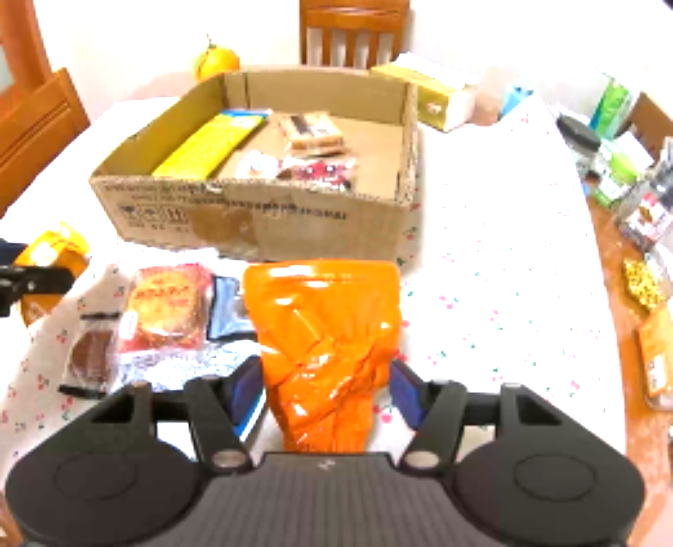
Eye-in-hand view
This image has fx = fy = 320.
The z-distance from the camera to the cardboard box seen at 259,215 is 0.208 metres.
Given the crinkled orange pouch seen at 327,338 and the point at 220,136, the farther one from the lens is the point at 220,136.
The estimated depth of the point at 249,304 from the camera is 0.136 metres.
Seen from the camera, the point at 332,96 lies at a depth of 0.366 metres.
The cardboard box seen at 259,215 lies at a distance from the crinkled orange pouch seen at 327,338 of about 0.111 metres.
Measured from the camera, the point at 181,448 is 0.161 metres away.
